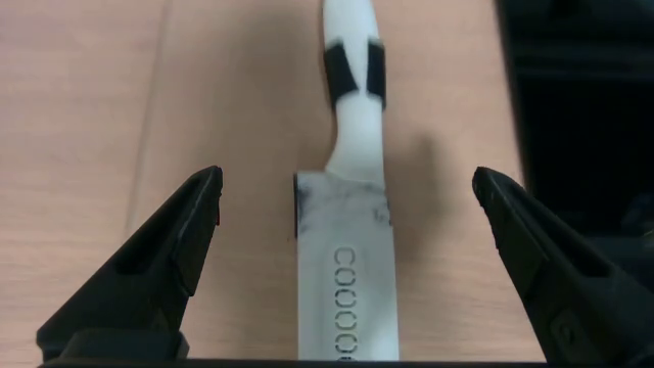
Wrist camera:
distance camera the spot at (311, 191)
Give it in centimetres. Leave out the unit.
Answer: 16.6
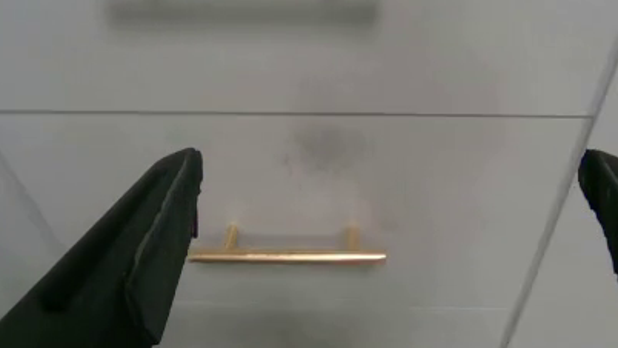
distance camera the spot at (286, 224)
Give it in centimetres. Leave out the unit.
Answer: 41.0
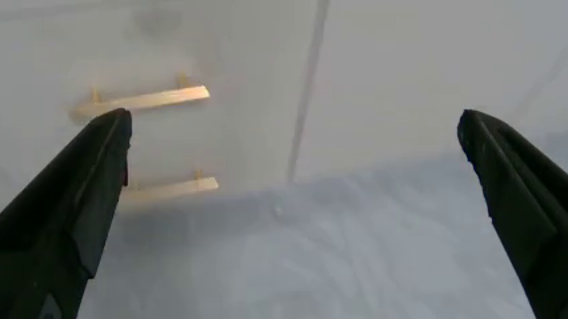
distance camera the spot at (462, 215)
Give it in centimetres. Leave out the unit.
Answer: 91.8
